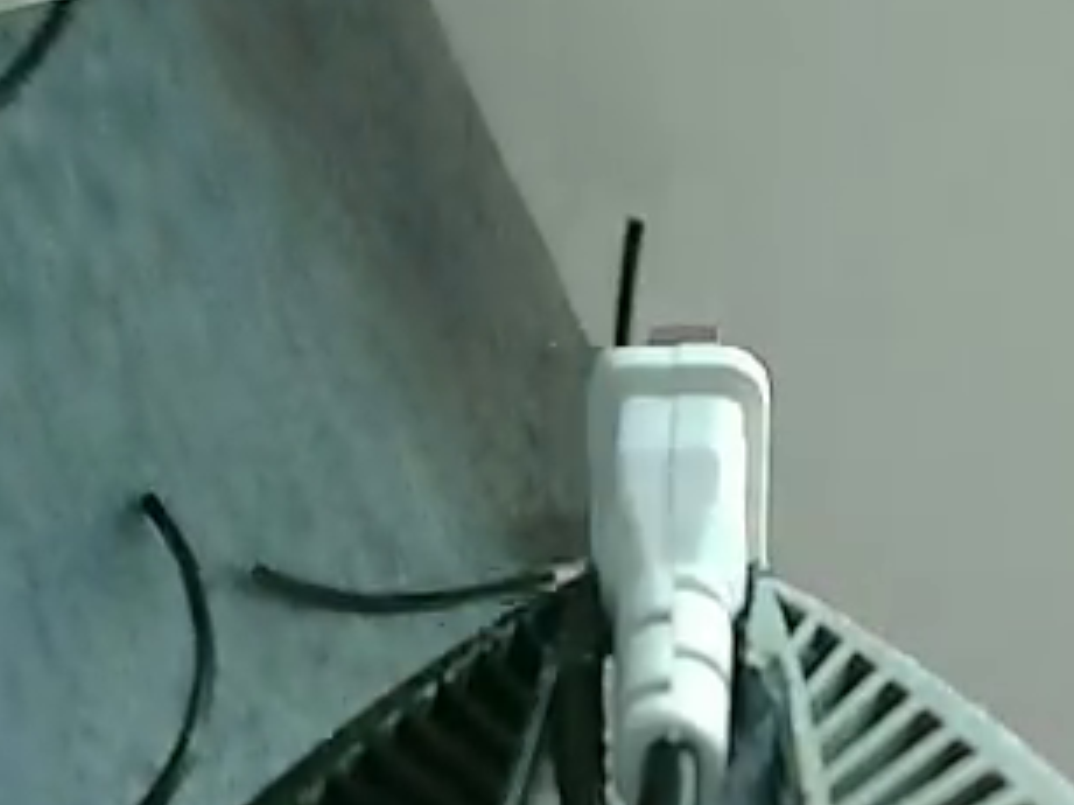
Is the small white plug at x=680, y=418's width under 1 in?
yep
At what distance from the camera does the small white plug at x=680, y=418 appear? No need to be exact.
0.14 m
